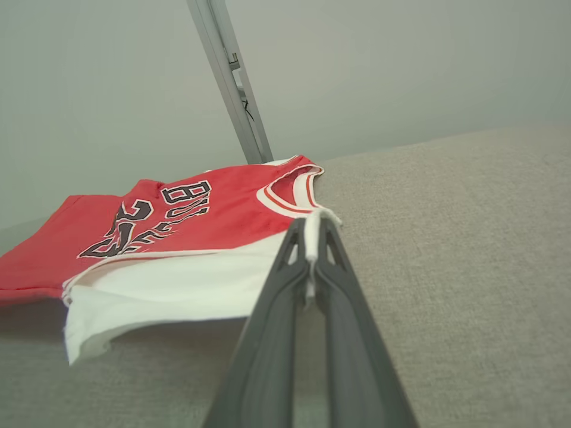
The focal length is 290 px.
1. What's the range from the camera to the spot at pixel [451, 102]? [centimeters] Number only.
60.2
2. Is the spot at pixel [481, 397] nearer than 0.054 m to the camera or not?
Nope
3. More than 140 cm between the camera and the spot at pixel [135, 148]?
Nope
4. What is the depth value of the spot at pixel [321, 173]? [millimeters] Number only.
355
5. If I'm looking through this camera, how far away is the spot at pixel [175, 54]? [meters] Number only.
0.629
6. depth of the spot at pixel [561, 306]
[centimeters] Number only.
14.8
